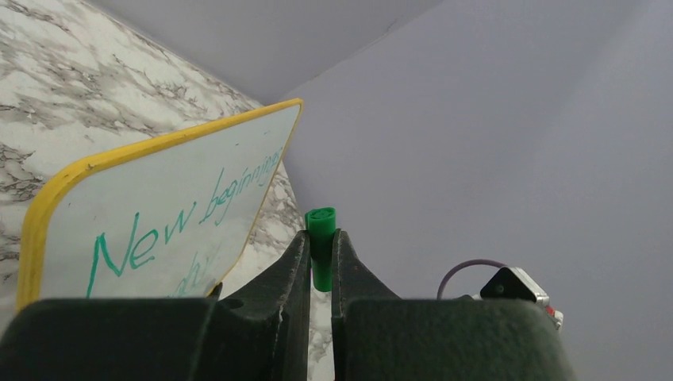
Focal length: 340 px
How far back from the lens is the surface at <337, 28>? No need to be exact.
814mm, roughly.
Check which of the surface at <288, 140> and the surface at <38, 298> is farther from the camera.
The surface at <288, 140> is farther.
distance camera the surface at <283, 18>
No need to be exact.
Somewhere near 722mm.
How far away does the surface at <587, 337> sit from the point where this was shot? No need to be exact.
The camera is 680mm from the surface at <587, 337>.
Where along the depth axis is the surface at <64, 54>, counting from the camera? No need to be exact.
The surface at <64, 54> sits about 448mm away.
distance camera the surface at <391, 121>
No need to be exact.
Approximately 868mm.
